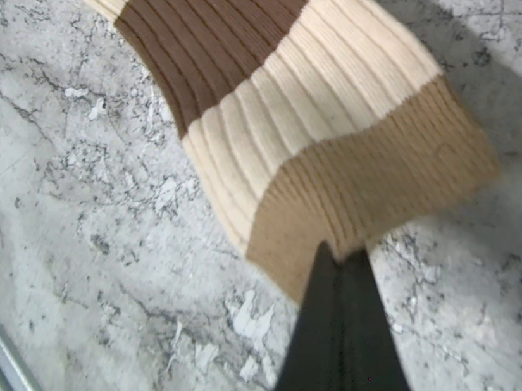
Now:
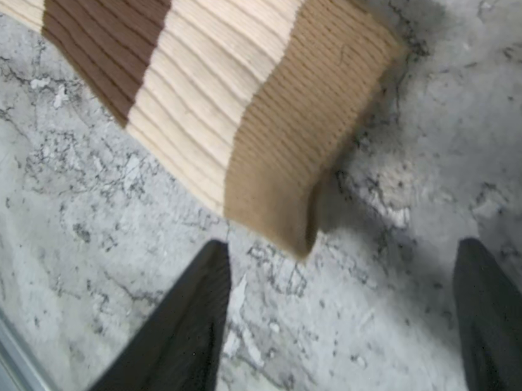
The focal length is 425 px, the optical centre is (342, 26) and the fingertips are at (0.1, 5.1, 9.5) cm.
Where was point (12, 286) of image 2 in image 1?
[7, 286]
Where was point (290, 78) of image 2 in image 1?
[368, 145]
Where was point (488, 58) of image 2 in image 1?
out of view
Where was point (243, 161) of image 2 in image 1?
[280, 195]
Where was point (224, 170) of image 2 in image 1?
[257, 202]
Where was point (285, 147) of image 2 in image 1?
[337, 198]
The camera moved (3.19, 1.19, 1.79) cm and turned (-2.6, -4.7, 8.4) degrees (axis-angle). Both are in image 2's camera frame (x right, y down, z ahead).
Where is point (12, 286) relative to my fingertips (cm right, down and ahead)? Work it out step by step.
Same point in image 1: (7, 286)
Lens distortion: small
With the camera's turn undone = (7, 286) rotated by (2.6, 4.7, -8.4) degrees = (104, 287)
Shift in x = 104 - 12 = 92 px
Pixels from centre = 104 - 342 = -238 px
Depth = (focal length * move right - pixels from centre * move ahead) / shift = (425 * 3.19 - (-238) * 1.79) / 92 = (1355.75 - (-426.02)) / 92 = 1781.77 / 92 = 19.4 cm
Right of the camera ≈ -15.0 cm
Down from the camera ≈ 11.1 cm
From the fingertips = (right, down, depth) - fingertips = (-15.0, 11.1, 19.4) - (0.1, 5.1, 9.5) = (-15.1, 6.0, 9.9) cm
Between the fingers? no
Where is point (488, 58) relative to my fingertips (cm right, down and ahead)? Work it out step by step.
Same point in image 1: out of view, so can't triangulate
Estimated depth ≈ 9.9 cm
Right of the camera = (x - centre x) * depth / focal length = (488 - 342) * 9.9 / 425 = 3.4 cm
Down from the camera = (y - centre y) * depth / focal length = (58 - 26) * 9.9 / 425 = 0.7 cm
From the fingertips = (right, down, depth) - fingertips = (3.4, 0.7, 9.9) - (0.1, 5.1, 9.5) = (3.3, -4.4, 0.4) cm
Between the fingers? no
